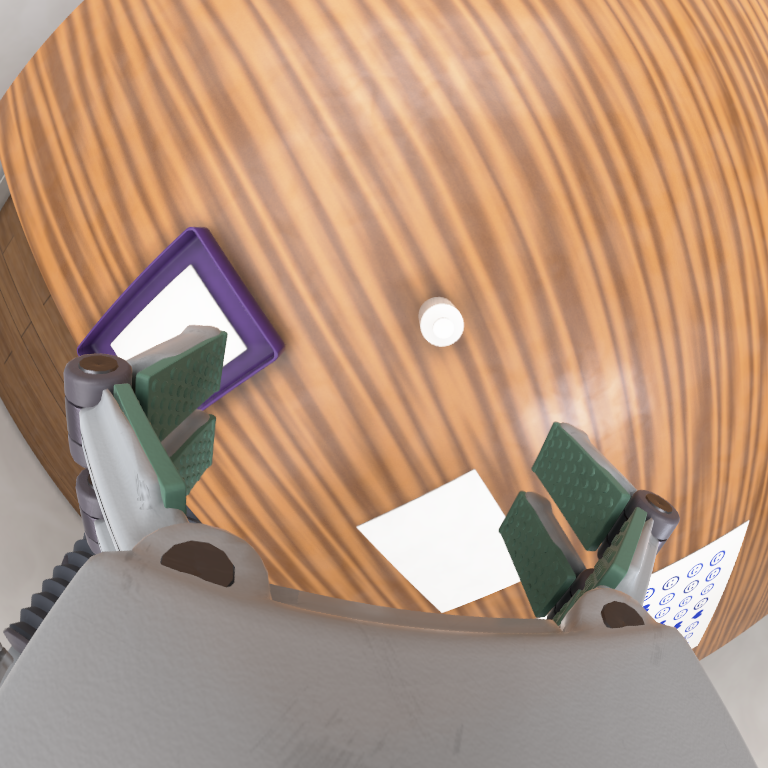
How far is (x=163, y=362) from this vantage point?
0.259 ft

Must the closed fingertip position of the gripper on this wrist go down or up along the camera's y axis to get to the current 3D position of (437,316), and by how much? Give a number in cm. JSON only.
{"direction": "up", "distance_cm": 7.5}

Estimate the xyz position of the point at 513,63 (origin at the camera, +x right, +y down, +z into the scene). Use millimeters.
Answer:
(120, -297, 254)

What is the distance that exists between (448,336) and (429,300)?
0.164ft

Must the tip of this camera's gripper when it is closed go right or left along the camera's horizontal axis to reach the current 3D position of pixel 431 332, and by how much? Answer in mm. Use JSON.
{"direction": "right", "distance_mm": 40}

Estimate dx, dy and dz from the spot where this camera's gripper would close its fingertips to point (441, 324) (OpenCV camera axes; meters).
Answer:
(0.047, -0.068, 0.174)

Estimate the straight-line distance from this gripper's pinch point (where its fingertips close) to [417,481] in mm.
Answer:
305

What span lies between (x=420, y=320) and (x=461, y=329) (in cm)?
3.5

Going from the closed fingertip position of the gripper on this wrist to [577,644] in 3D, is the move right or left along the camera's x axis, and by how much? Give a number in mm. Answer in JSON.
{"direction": "right", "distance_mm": 24}

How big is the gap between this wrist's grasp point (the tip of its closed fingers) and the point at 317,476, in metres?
0.313

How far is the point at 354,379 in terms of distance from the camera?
1.232 ft

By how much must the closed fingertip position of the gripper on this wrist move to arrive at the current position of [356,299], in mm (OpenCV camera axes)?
(-24, -98, 219)

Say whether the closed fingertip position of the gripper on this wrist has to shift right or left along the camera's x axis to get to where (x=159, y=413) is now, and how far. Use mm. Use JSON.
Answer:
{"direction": "left", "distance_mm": 51}

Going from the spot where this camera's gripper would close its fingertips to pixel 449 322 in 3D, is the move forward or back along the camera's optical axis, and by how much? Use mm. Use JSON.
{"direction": "forward", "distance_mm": 173}

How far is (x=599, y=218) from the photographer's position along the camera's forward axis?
30.5 cm

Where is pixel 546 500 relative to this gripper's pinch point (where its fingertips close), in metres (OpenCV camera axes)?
(0.063, 0.023, 0.003)

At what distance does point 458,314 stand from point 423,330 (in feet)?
0.105

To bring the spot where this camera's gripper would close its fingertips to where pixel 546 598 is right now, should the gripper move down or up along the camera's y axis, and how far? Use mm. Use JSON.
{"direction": "down", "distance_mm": 45}

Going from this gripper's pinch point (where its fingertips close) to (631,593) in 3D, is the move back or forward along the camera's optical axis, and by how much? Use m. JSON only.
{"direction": "back", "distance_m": 0.075}

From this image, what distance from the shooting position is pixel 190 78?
26.4cm
